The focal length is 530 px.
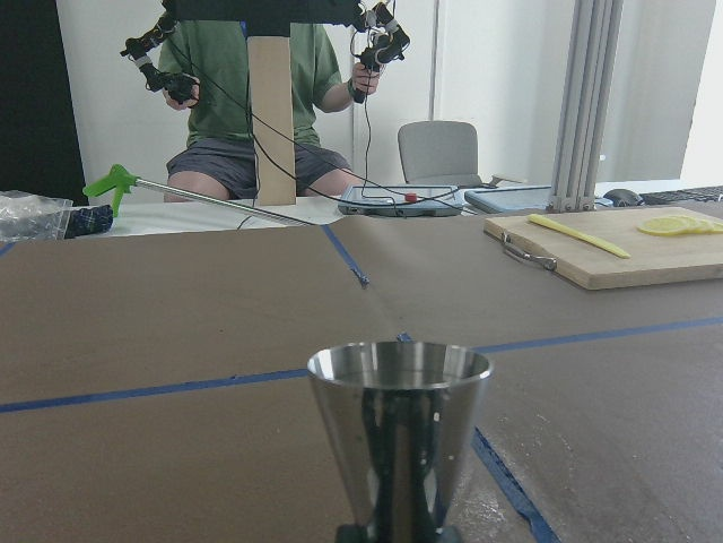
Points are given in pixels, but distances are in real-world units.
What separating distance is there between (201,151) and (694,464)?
1.53 meters

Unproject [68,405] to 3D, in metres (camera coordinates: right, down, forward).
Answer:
(-0.189, 0.084, 0.338)

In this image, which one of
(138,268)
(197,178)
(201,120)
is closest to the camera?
(138,268)

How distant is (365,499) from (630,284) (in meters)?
0.48

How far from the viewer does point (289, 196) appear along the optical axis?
1.33 metres

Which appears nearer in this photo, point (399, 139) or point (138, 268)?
point (138, 268)

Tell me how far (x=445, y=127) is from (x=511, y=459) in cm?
230.0

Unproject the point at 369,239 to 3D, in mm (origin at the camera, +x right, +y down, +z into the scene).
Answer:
(10, -47, 696)

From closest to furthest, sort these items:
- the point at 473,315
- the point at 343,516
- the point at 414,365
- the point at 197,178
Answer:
the point at 414,365 < the point at 343,516 < the point at 473,315 < the point at 197,178

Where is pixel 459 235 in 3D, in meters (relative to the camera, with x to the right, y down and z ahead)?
(0.131, -0.052, 0.707)

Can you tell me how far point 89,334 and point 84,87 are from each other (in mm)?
2209

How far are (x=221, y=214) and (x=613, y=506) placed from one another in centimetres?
111.7

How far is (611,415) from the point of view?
329mm

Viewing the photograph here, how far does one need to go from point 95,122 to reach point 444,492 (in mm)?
2555

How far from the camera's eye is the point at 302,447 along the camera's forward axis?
300 millimetres

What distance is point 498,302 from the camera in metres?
0.50

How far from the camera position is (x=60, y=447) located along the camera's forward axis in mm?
300

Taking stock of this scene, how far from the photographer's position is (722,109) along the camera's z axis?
237.3 centimetres

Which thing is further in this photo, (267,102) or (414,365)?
(267,102)

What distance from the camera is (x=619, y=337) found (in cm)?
43.1

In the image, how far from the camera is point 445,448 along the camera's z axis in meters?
0.14

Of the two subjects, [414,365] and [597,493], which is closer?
[414,365]

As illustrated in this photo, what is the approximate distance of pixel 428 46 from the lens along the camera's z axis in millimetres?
2608
